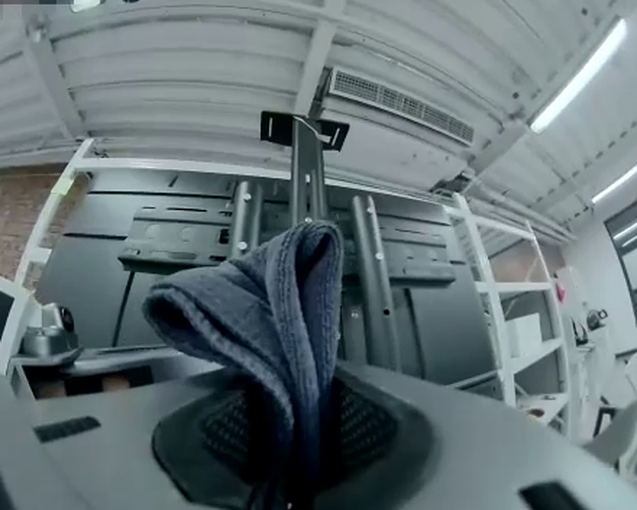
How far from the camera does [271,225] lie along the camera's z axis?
386 millimetres

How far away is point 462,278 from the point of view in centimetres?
57.1

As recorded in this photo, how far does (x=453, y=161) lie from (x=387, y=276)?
185.2 centimetres

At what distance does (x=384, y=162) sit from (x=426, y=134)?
39.1cm

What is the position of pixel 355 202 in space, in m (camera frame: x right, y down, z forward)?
(0.070, -0.100, 0.408)

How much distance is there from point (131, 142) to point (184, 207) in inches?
72.20

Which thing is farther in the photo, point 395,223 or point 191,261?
point 395,223

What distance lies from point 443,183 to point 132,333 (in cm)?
236.2

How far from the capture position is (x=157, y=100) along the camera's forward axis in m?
1.26

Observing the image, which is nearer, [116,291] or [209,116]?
[116,291]

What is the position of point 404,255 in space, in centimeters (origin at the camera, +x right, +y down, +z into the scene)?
(17.7, 0.1, 43.8)

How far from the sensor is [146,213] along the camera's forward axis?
330mm

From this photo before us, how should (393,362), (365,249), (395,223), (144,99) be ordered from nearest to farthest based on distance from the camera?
(393,362) → (365,249) → (395,223) → (144,99)

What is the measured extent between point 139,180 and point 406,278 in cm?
71.1

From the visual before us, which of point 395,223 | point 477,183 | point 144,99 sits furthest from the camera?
point 477,183

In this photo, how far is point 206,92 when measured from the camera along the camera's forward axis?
1297 millimetres

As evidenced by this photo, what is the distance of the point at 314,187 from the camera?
44.3 cm

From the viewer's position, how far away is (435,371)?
1.353 ft

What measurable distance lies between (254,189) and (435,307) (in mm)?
477

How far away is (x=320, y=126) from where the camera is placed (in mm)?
554

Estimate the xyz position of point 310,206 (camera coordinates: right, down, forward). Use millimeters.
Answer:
(-15, -94, 417)

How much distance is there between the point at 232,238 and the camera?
31.0 centimetres

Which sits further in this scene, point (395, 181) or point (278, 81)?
point (395, 181)
